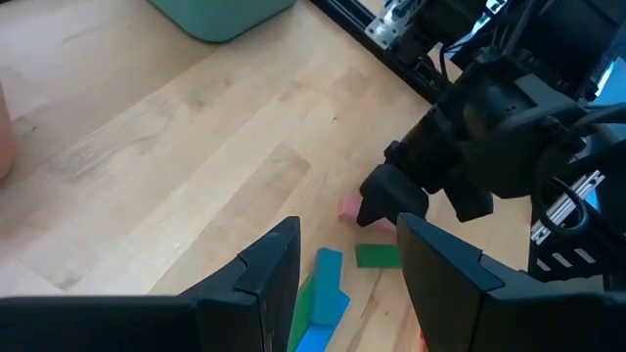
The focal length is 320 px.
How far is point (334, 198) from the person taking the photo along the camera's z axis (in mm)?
390

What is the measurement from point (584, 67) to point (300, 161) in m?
0.277

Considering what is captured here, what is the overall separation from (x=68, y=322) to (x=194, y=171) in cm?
30.8

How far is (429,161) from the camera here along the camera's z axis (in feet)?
0.997

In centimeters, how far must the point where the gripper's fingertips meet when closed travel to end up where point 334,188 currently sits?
28.7

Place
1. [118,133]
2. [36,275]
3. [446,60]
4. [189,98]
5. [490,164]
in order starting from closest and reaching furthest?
1. [490,164]
2. [36,275]
3. [118,133]
4. [189,98]
5. [446,60]

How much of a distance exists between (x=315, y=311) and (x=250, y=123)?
22.4cm

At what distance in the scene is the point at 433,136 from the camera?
0.293 metres

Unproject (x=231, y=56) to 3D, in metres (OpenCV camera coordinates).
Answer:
(-0.111, -0.161, 0.415)

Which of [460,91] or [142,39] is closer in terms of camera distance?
[460,91]

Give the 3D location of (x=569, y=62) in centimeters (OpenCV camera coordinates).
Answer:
(19.2, -8.8, 23.7)

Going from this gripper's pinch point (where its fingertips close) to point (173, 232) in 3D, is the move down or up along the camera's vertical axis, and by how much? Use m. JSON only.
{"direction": "down", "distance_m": 0.030}

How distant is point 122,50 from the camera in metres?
0.349

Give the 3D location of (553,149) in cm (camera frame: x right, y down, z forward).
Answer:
(15.4, -1.9, 20.4)

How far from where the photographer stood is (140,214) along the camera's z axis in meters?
0.286

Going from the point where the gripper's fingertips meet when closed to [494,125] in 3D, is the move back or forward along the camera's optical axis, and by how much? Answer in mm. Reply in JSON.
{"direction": "forward", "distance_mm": 108}

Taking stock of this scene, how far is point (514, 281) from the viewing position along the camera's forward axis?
0.062 m

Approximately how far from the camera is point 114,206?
11.02 inches

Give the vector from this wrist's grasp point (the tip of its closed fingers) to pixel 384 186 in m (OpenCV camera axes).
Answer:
(0.049, -0.013, 0.163)

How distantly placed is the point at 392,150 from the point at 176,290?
24.8 cm

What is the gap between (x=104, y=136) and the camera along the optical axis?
302mm

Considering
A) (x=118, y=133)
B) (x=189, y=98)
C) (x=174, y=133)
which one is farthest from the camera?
(x=189, y=98)

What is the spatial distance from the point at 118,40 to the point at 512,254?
613 millimetres

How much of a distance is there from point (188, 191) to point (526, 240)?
1.751 ft

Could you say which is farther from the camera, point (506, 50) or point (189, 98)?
point (189, 98)

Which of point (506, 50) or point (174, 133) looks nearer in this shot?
point (506, 50)

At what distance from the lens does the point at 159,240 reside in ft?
0.934
